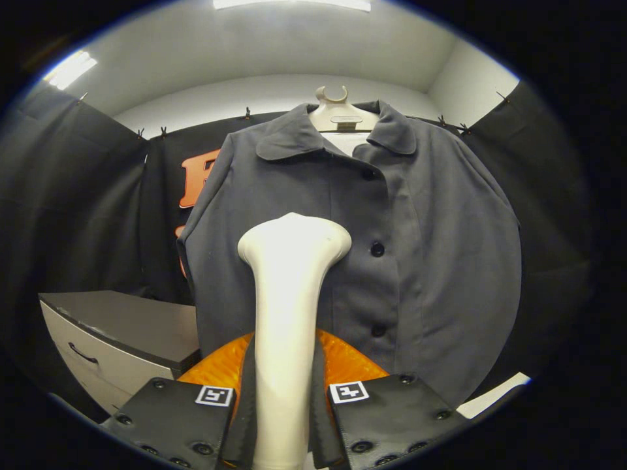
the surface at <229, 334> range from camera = 19cm.
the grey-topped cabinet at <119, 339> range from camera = 17cm.
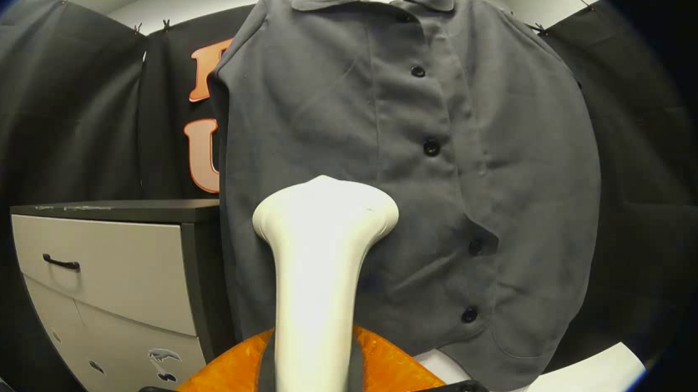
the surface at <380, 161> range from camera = 25cm.
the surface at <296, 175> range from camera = 25cm.
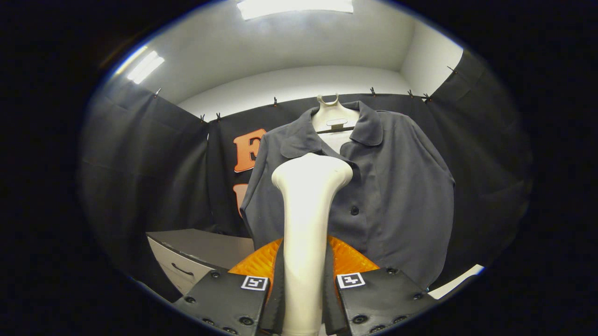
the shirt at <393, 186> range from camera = 26cm.
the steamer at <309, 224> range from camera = 12cm.
